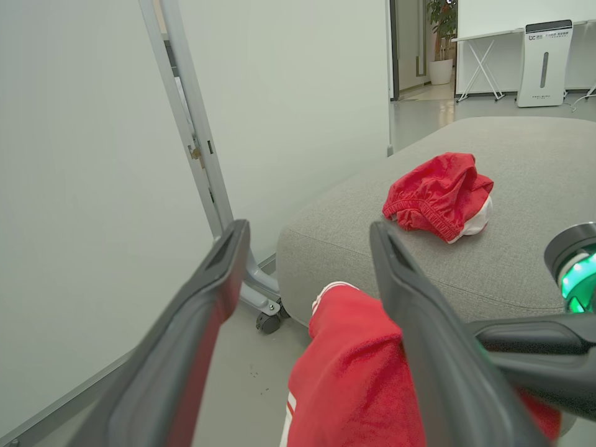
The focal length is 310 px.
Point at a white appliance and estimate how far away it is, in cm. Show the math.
Pixel: (547, 36)
Opposite edges: (540, 105), (549, 21)
Span in pixels = √((549 - 540)² + (105 - 21)²) = 84 px
Real span ≈ 69.2 cm
Depth = focal length · real span / span in pixels = 310 · 69.2 / 84 = 255.4 cm
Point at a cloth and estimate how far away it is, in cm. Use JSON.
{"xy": [439, 203], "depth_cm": 43.7}
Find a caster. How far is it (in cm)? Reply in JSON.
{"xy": [268, 321], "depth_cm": 80.3}
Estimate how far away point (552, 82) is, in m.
2.625
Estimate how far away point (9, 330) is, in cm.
55.3
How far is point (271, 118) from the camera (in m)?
0.924
